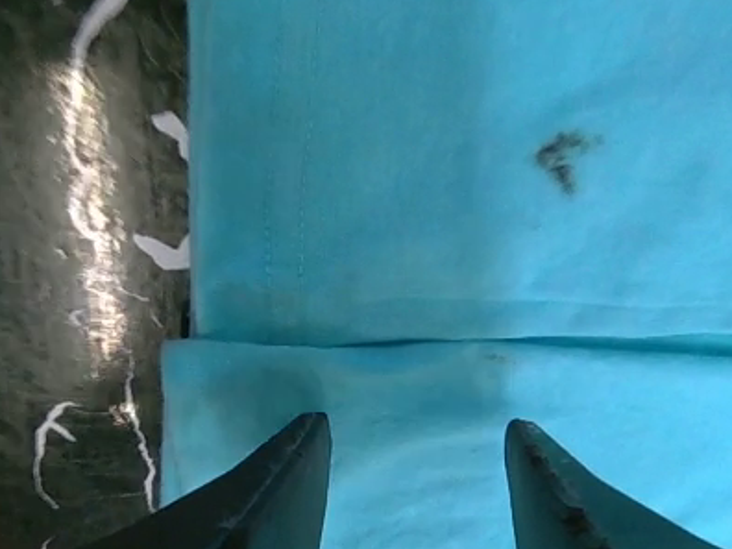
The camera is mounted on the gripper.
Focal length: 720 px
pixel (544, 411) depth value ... 16 centimetres.
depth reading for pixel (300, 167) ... 14 centimetres.
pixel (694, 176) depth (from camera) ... 15 centimetres.
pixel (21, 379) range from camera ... 15 centimetres.
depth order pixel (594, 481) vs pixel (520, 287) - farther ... Pixel (520, 287).
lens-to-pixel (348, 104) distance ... 14 centimetres.
